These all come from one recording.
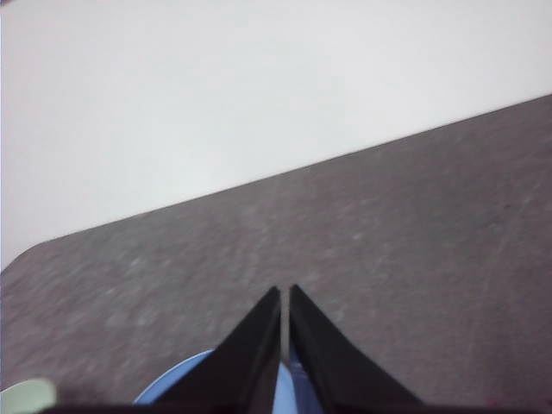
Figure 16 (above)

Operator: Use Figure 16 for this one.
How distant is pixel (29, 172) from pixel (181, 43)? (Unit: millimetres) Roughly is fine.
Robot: ~463 millimetres
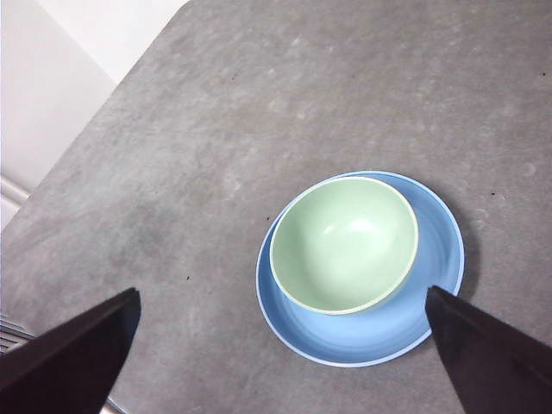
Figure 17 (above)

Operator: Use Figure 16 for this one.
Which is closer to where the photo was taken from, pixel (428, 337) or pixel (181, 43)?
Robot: pixel (428, 337)
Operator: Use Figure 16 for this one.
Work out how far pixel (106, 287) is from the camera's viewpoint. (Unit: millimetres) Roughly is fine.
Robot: ~665 millimetres
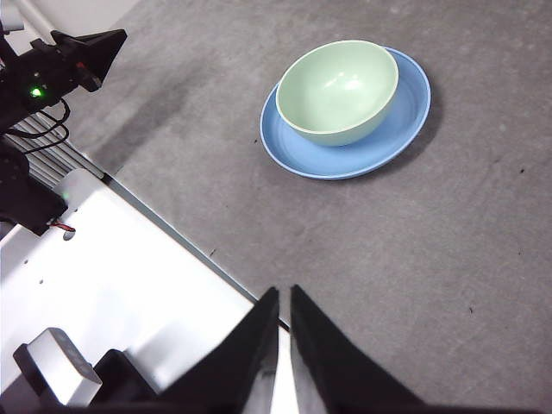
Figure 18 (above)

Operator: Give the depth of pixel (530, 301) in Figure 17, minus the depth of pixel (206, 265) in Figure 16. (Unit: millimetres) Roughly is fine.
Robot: -301 millimetres
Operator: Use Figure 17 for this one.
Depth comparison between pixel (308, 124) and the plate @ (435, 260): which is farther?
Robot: pixel (308, 124)
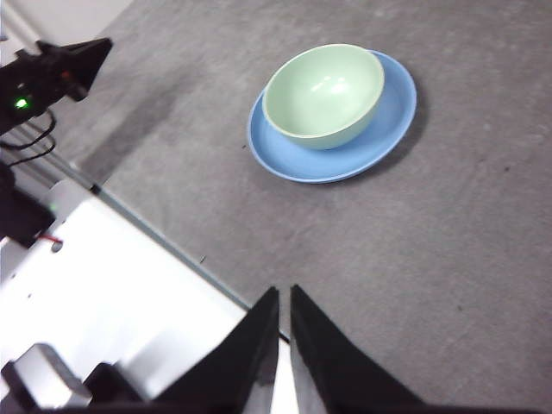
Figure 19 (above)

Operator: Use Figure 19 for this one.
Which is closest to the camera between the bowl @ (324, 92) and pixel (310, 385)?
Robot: pixel (310, 385)
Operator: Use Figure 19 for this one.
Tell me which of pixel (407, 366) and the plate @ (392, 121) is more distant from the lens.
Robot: the plate @ (392, 121)
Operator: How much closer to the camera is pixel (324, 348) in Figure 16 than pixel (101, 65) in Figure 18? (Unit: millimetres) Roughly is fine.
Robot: 406 millimetres
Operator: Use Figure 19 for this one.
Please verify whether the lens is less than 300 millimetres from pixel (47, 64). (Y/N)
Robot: N
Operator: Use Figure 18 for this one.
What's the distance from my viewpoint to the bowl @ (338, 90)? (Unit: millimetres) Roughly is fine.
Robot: ~479 millimetres
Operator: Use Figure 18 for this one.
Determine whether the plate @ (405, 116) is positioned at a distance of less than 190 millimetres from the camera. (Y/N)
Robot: N
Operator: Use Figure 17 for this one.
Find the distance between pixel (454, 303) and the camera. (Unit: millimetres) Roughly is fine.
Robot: ~107 millimetres
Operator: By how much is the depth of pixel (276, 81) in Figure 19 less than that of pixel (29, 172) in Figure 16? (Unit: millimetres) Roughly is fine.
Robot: 392 millimetres
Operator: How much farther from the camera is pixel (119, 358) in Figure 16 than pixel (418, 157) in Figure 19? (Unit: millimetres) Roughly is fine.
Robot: 85 millimetres
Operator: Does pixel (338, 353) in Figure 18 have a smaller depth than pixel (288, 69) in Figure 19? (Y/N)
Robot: Y
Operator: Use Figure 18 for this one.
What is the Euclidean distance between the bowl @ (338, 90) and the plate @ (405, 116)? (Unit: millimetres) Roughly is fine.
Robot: ~91 millimetres
